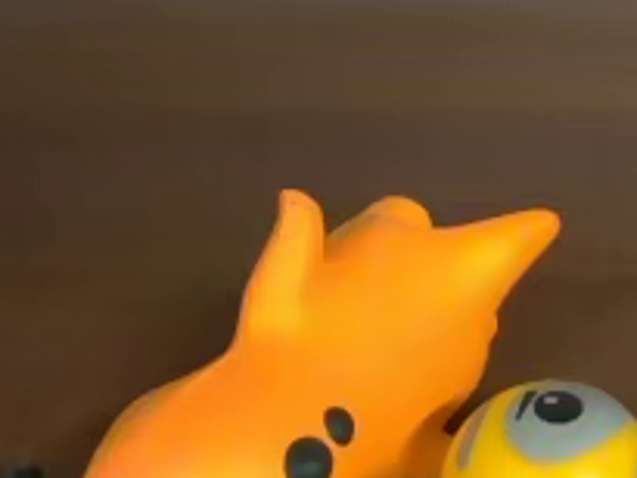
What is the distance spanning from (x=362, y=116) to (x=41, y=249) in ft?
0.50

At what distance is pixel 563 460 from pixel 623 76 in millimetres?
308

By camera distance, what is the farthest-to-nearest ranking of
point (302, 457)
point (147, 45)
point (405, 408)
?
point (147, 45) → point (405, 408) → point (302, 457)

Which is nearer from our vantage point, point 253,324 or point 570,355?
point 253,324

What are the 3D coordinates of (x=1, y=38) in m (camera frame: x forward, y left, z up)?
(0.614, 0.174, 0.114)

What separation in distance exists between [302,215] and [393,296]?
0.123 ft

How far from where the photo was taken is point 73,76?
1.844ft

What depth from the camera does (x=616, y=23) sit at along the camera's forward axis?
1.792ft

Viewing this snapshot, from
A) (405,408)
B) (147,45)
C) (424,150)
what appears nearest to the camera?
(405,408)

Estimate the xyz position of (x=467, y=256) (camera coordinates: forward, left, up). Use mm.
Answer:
(304, -45, -5)

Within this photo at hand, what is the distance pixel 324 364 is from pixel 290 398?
0.01 metres

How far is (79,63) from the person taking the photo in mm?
576

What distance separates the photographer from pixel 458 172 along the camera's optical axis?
0.44 meters

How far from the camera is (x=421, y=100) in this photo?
497 millimetres

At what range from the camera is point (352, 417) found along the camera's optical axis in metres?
0.27

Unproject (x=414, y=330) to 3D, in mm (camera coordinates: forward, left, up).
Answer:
(295, -28, -26)

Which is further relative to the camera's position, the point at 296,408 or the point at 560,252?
the point at 560,252

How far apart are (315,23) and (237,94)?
0.292ft

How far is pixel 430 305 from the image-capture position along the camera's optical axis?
0.982 feet

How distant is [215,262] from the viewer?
1.356 ft

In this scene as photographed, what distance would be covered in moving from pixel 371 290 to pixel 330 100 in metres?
0.23

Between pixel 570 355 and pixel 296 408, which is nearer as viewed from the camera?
pixel 296 408

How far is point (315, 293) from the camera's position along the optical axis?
0.973 feet
